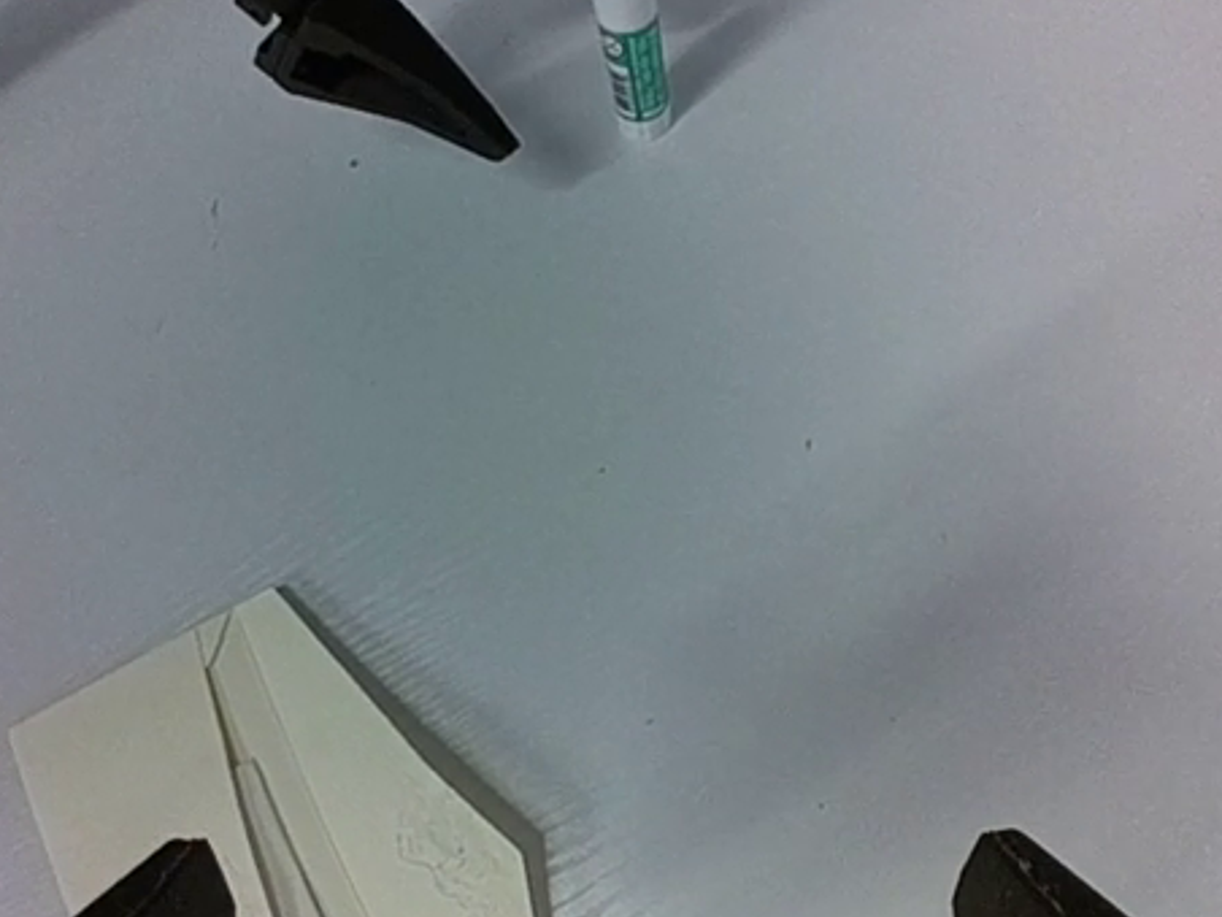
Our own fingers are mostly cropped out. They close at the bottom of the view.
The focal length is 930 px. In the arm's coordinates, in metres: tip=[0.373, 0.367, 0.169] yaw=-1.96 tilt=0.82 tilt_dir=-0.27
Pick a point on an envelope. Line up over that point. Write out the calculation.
Envelope: at (336, 858)
Where the gripper would land: (672, 811)
Gap right in the image ~ -0.104 m
Gap up in the image ~ -0.017 m
Image right, in the arm's axes = (cos(yaw), sin(yaw)) = (cos(-1.96), sin(-1.96)) = (-0.379, -0.925)
Image up, in the arm's axes = (-sin(yaw), cos(yaw)) = (0.925, -0.379)
Move = gap right * image right + gap up * image up = -0.104 * (-0.379, -0.925) + (-0.017) * (0.925, -0.379) = (0.024, 0.103) m
Goal = tip + move = (0.373, 0.367) + (0.024, 0.103) = (0.397, 0.470) m
Length of the move = sqrt(0.024**2 + 0.103**2) = 0.106 m
Lined up before moving (within 0.02 m)? 0.106 >= 0.02, so no
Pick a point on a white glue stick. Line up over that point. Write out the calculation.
White glue stick: at (631, 39)
Where the gripper would land: (672, 811)
Gap right in the image ~ 0.000 m
Gap up in the image ~ 0.228 m
Image right, in the arm's axes = (cos(yaw), sin(yaw)) = (cos(-1.96), sin(-1.96)) = (-0.379, -0.925)
Image up, in the arm's axes = (-sin(yaw), cos(yaw)) = (0.925, -0.379)
Move = gap right * image right + gap up * image up = 0.000 * (-0.379, -0.925) + 0.228 * (0.925, -0.379) = (0.211, -0.086) m
Goal = tip + move = (0.373, 0.367) + (0.211, -0.086) = (0.584, 0.281) m
Length of the move = sqrt(0.211**2 + (-0.086)**2) = 0.228 m
Lined up before moving (within 0.02 m)? 0.228 >= 0.02, so no
